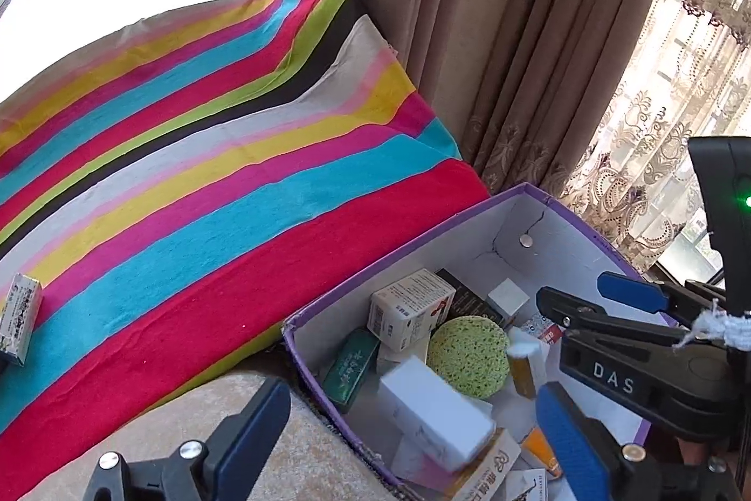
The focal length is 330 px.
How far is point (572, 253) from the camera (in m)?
0.359
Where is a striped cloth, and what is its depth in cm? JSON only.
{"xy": [198, 173], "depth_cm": 27.3}
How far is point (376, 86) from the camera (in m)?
0.362
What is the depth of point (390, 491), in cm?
16.1
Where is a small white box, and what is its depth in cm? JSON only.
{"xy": [437, 419], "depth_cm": 23.1}
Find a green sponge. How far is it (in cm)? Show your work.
Pixel: (467, 351)
Edges: (440, 327), (505, 381)
Size in pixels = √((505 − 440)² + (381 − 327)²) = 85 px
Real size ≈ 7.8 cm
Distance = focal length × real size ÷ size in pixels = 330 × 7.8 ÷ 85 = 30.3 cm
